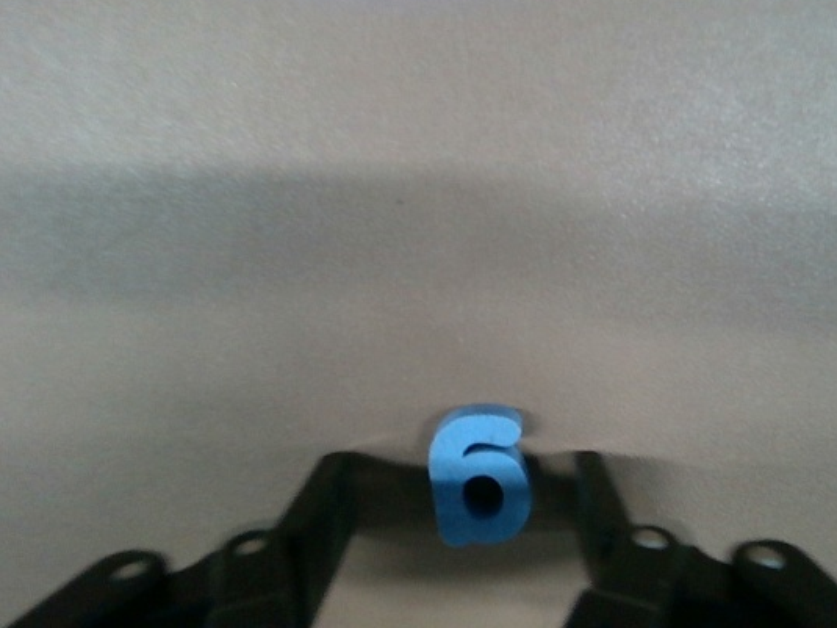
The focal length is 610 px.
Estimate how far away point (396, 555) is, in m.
0.156
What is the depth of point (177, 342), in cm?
15.1
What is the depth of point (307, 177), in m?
0.145
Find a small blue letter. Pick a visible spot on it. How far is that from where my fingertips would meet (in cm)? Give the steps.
Where the fingertips would meet: at (462, 475), depth ≈ 16.4 cm
Small blue letter: at (479, 480), depth ≈ 15.2 cm
Forward = object depth - fingertip depth = 15.2 - 16.4 = -1.2 cm
Right of the fingertips ≈ 0.5 cm
Down from the fingertips ≈ -0.3 cm
Straight-line distance = √(forward² + right² + down²) = √((-1.2)² + 0.5² + (-0.3)²) = 1.3 cm
